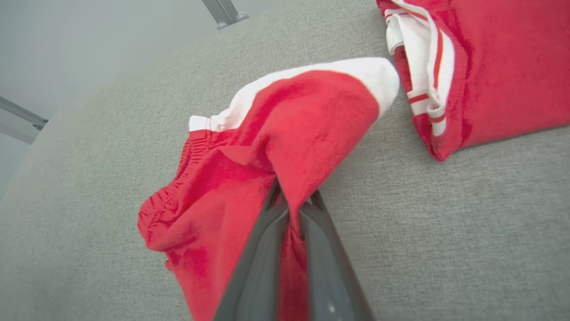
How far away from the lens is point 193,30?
2.243 ft

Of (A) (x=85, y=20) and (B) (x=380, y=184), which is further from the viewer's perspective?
(A) (x=85, y=20)

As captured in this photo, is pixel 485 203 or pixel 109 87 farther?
pixel 109 87

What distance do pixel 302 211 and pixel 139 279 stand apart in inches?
8.16

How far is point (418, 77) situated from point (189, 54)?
1.123ft

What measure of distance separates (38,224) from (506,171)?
530mm

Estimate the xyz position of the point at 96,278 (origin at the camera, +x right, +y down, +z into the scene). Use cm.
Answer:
(-19.5, 12.3, 22.0)

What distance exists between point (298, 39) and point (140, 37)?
697 mm

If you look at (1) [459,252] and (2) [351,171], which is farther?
(2) [351,171]

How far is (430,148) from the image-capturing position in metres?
0.140

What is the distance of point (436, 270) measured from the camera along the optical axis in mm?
127

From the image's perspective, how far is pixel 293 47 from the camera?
9.95 inches

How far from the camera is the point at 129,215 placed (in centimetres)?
23.2

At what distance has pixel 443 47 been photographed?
5.39 inches

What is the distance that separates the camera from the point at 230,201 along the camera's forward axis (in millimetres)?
115

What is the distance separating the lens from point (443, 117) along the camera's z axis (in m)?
0.121

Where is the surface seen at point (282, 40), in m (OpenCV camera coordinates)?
(-0.001, -0.146, 0.267)

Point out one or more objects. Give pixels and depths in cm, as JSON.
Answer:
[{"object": "cloth", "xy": [290, 133], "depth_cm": 9.1}]
